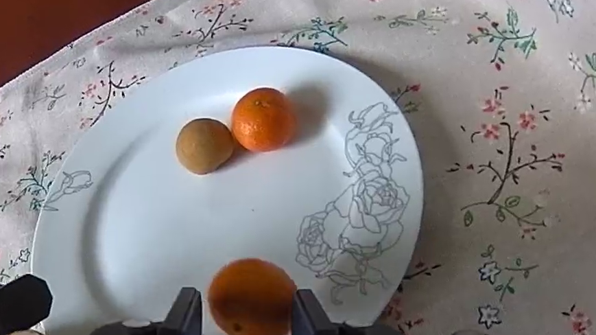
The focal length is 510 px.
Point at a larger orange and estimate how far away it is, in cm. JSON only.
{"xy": [252, 302], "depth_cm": 14.0}
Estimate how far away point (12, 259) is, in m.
0.296
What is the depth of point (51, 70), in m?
0.377
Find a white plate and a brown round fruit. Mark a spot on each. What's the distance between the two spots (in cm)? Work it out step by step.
White plate: pixel (125, 240), depth ~ 26.1 cm
Brown round fruit: pixel (205, 145), depth ~ 25.5 cm
Gap in the image plane ~ 6.5 cm
Depth gap = 26.1 - 25.5 = 0.6 cm
Straight-line distance = sqrt(gap in the image plane**2 + depth gap**2) = sqrt(6.5**2 + 0.6**2) = 6.5 cm
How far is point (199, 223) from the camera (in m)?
0.252
